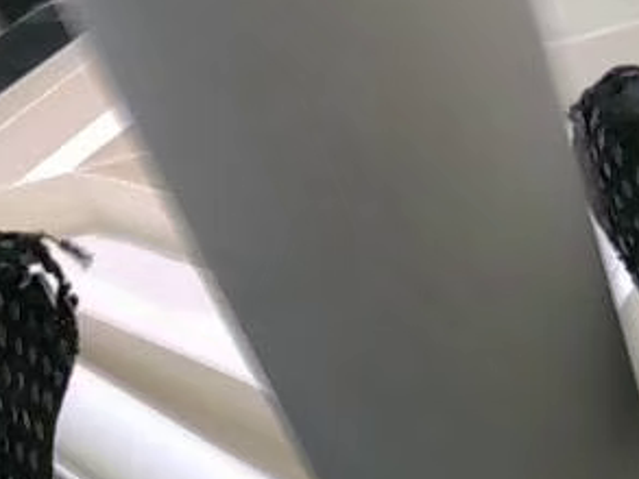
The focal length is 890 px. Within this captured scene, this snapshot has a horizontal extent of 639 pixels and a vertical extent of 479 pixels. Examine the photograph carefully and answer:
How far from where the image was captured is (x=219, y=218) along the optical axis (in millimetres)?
76

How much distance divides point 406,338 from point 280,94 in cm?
2.5

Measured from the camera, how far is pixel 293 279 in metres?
0.077

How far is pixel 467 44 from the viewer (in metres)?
0.071

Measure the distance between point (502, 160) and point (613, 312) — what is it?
0.078ft

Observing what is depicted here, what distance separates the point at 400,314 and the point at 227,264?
16 millimetres

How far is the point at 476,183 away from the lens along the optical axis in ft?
0.249

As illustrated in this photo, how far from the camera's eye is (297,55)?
0.068 meters

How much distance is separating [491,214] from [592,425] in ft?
0.091

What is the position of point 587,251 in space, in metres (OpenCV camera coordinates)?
(0.025, 0.001, 0.086)

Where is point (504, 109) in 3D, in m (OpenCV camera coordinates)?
(0.015, -0.011, 0.076)

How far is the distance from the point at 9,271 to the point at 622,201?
62 millimetres

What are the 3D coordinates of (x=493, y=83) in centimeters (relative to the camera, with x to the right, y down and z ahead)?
(1.4, -1.3, 7.4)

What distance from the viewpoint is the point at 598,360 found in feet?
0.294

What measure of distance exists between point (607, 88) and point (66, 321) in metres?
0.065

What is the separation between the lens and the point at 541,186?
81mm

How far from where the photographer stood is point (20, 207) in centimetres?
40.5

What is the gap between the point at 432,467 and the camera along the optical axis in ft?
0.289
